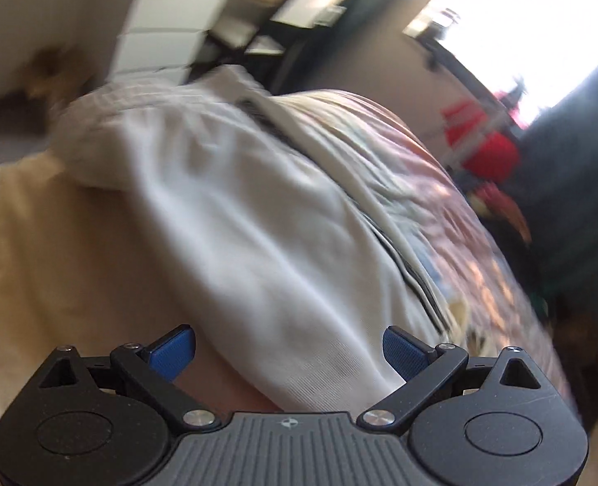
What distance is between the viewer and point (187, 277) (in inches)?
6.22

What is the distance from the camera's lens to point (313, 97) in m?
0.548

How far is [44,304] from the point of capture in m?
0.130

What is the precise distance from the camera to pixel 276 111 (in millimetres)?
315

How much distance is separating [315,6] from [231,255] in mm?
1376

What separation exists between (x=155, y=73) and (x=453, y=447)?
50.12 inches

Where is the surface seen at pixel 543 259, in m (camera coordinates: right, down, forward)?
(1.420, 0.076, 1.366)

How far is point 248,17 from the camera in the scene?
1.182m

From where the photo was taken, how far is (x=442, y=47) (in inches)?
53.63

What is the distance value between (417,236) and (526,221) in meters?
1.402

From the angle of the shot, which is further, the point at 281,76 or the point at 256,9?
the point at 281,76

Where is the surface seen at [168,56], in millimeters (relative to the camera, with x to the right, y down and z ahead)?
(-480, -705, 918)

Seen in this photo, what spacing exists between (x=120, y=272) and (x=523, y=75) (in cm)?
134.7

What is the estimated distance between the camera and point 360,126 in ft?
1.752

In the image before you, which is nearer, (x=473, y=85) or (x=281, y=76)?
(x=473, y=85)

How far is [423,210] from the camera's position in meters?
0.513

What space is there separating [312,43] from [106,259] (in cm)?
189.5

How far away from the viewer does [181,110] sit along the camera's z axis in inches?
7.76

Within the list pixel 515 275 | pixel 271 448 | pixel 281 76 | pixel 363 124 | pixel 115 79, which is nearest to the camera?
pixel 271 448

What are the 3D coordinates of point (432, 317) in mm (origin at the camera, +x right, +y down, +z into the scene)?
(156, 86, 327)

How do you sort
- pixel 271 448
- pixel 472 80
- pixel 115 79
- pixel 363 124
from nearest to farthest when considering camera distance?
pixel 271 448 → pixel 363 124 → pixel 115 79 → pixel 472 80

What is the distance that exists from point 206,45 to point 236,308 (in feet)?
5.843

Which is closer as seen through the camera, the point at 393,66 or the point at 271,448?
the point at 271,448
